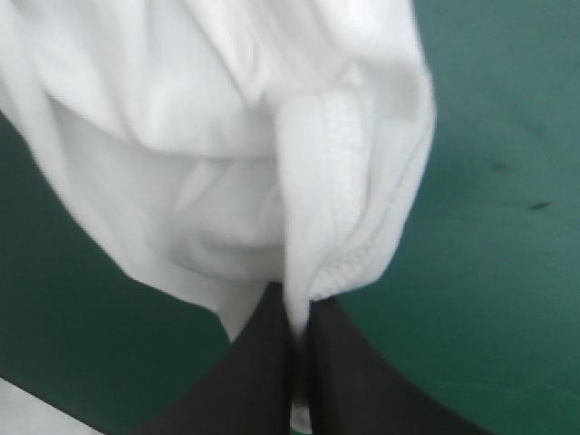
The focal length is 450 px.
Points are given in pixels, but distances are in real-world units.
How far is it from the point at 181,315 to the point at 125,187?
58mm

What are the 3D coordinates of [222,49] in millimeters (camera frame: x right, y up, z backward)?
(-21, 46, -139)

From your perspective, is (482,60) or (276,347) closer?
(276,347)

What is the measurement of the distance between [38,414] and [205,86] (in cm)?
17.2

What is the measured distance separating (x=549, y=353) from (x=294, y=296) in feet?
0.41

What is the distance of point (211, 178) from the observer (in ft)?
0.50

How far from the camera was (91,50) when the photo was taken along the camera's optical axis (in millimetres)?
143

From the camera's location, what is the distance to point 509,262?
16.3 cm

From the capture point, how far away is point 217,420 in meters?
0.06

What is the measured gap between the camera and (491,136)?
5.77 inches

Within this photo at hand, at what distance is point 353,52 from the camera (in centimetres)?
13.5

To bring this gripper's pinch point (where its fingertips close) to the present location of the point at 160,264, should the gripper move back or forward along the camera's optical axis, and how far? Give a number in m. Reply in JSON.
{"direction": "forward", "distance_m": 0.044}

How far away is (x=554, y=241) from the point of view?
15.8cm

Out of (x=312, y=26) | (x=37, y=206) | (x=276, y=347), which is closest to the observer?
(x=276, y=347)

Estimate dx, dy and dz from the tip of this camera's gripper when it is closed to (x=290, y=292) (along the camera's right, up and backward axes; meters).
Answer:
(-0.001, 0.009, 0.015)

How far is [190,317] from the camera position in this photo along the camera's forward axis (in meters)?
0.18

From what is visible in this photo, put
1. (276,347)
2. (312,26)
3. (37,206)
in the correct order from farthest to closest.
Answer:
(37,206)
(312,26)
(276,347)

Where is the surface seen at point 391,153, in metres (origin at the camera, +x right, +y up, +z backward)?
(0.032, 0.014, -0.141)

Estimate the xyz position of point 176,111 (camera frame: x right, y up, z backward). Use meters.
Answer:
(-0.037, 0.028, -0.146)

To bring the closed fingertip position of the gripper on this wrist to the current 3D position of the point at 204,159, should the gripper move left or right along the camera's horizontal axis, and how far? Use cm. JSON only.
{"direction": "left", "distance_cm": 3.0}

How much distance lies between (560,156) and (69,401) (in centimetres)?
22.1

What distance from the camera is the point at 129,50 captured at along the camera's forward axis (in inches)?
5.52

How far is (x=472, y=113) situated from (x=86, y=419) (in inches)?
8.15

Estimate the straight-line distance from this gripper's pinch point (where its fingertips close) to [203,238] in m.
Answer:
0.05

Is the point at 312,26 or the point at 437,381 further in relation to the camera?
the point at 437,381

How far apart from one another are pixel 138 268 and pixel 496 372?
5.74 inches

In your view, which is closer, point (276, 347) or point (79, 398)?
point (276, 347)
